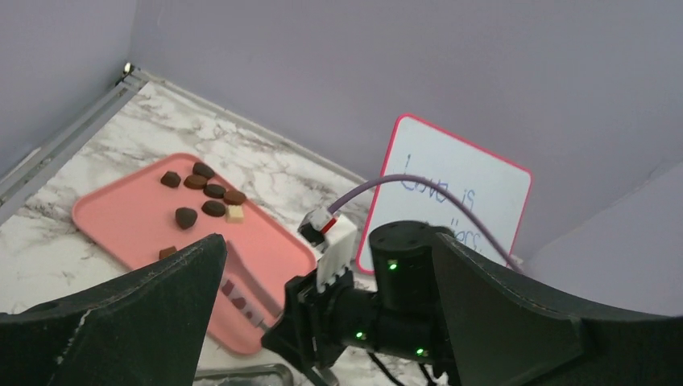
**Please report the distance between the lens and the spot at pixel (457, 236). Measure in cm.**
About 73.4 centimetres

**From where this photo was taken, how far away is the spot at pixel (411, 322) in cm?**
About 30.0 centimetres

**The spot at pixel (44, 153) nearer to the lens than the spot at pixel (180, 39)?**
Yes

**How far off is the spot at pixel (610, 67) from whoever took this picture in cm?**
About 70.0 centimetres

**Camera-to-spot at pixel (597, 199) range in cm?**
About 93.7 centimetres

